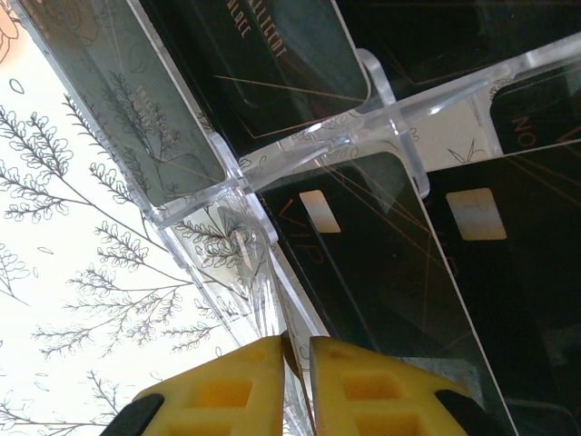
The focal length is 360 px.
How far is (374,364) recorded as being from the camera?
7.3cm

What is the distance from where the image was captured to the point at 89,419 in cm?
12.7

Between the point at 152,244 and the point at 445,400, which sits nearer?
the point at 445,400

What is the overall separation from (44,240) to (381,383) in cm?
11.1

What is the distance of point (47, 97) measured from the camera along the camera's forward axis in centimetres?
10.7

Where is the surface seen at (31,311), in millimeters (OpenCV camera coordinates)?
(-87, 31, 117)

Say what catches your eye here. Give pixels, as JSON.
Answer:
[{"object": "clear slotted tray", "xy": [245, 177]}]

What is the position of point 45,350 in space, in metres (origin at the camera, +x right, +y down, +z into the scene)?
(-0.085, 0.045, 0.120)

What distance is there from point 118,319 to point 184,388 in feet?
0.233

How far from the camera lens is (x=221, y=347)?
0.133 meters

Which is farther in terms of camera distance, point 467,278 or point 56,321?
point 56,321

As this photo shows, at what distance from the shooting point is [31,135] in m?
0.108

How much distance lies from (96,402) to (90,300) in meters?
0.039

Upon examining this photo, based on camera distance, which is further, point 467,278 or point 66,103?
point 66,103

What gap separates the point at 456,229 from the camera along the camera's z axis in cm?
6.6

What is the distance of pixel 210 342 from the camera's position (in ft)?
0.434

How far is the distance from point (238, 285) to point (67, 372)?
66 mm

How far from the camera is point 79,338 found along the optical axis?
0.122 metres
